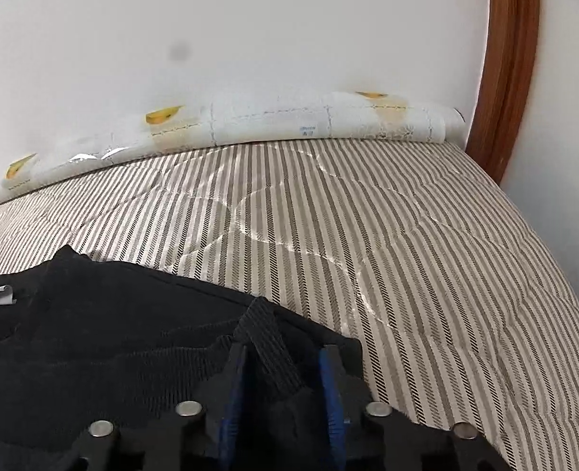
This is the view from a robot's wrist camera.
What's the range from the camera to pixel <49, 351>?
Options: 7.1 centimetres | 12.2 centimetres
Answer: 12.2 centimetres
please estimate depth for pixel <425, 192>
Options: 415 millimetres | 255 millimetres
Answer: 255 millimetres
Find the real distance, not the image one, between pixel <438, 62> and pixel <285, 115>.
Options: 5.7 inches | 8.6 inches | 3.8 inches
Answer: 8.6 inches
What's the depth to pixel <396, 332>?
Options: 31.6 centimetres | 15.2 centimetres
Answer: 15.2 centimetres
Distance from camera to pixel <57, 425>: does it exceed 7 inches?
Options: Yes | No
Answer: No
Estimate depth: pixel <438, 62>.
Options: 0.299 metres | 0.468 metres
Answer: 0.299 metres
